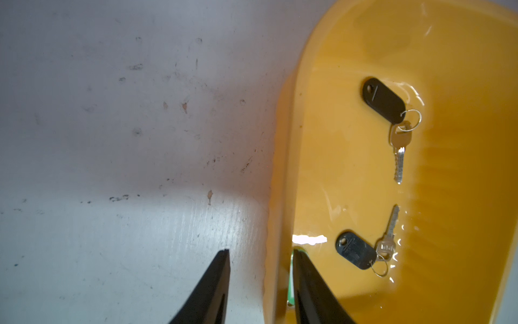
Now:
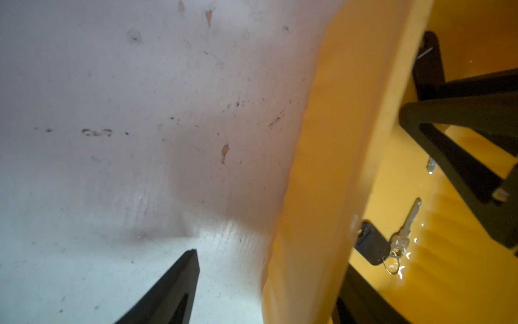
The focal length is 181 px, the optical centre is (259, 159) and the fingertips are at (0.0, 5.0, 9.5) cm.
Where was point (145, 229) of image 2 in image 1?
[158, 262]
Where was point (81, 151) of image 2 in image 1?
[110, 212]
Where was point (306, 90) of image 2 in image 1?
[268, 140]
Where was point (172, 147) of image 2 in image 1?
[170, 199]
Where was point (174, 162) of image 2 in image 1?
[173, 209]
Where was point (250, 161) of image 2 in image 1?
[230, 199]
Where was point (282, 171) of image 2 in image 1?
[258, 203]
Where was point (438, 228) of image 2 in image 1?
[418, 230]
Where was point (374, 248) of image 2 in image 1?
[359, 254]
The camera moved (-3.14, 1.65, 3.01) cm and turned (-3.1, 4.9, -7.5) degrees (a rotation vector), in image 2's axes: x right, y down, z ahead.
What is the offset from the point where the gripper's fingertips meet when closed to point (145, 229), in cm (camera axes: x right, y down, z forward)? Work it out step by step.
In image 1: (158, 262)
Lens distortion: small
Without the rotation = (158, 262) rotated by (3.1, -4.9, 7.5) degrees = (127, 239)
Shift in x = 127 − 145 = -18 px
Pixels from centre = 127 − 259 = -132 px
Depth = (focal length × move right − pixels from centre × move ahead) / shift = (181 × (-3.14) − (-132) × 3.01) / (-18) = (-568.34 − (-397.32)) / (-18) = -171.02 / (-18) = 9.5 cm
Right of the camera ≈ -6.0 cm
Down from the camera ≈ 3.5 cm
Offset = (right, down, depth) − fingertips = (-6.0, 3.5, 9.5) − (0.0, 5.0, 9.5) = (-6.0, -1.5, 0.0) cm
Would the fingertips close on that exact spot? no
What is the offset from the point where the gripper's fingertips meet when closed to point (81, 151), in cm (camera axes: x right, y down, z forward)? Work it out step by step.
In image 1: (110, 212)
Lens distortion: small, but non-square pixels can throw off triangulation
Depth by eye ≈ 8.5 cm
Right of the camera = (x − centre x) × depth / focal length = (81 − 259) × 8.5 / 181 = -8.4 cm
Down from the camera = (y − centre y) × depth / focal length = (151 − 159) × 8.5 / 181 = -0.4 cm
Offset = (right, down, depth) − fingertips = (-8.4, -0.4, 8.5) − (0.0, 5.0, 9.5) = (-8.4, -5.4, -1.0) cm
Would the fingertips close on that exact spot? no
